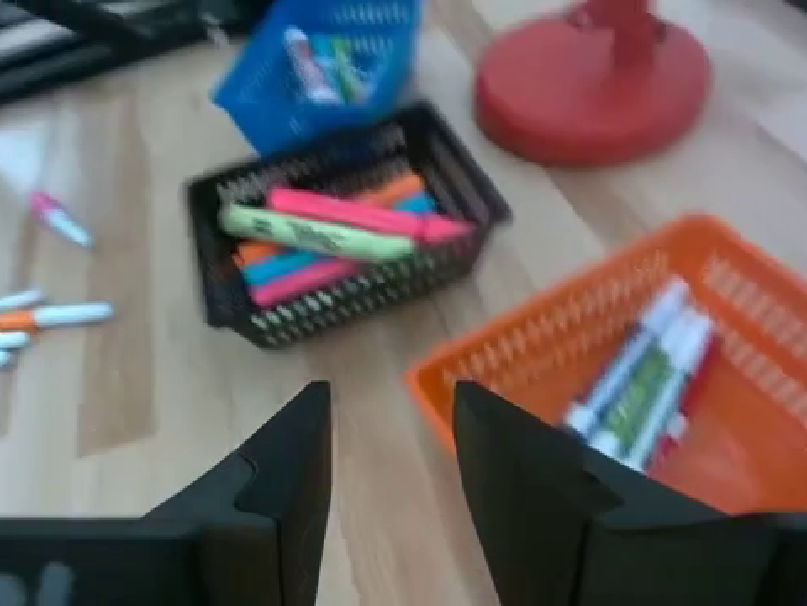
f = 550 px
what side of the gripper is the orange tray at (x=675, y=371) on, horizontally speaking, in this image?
Right
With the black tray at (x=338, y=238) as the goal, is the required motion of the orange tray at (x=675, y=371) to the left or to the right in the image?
Left
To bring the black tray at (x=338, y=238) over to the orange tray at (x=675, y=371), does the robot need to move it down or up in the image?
Down
